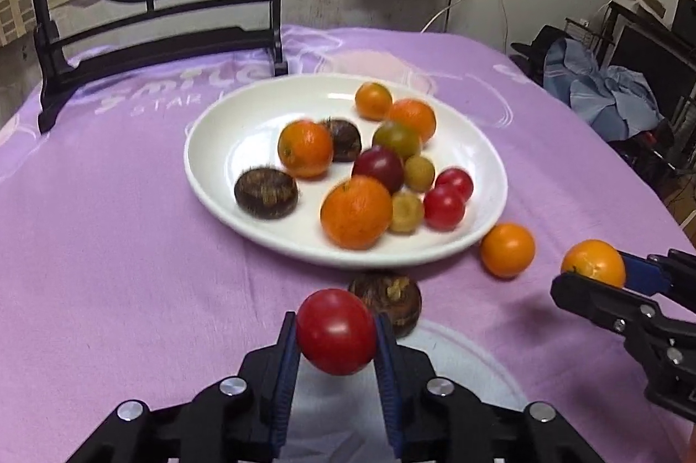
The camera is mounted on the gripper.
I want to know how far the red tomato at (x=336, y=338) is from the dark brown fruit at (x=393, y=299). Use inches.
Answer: 3.1 inches.
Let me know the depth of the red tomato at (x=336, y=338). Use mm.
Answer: 105 millimeters.
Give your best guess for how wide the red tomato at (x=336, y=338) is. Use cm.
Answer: 2.7 centimeters.
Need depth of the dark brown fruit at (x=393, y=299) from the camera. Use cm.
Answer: 17.9 centimeters.
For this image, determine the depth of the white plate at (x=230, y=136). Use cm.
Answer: 27.8 centimeters.
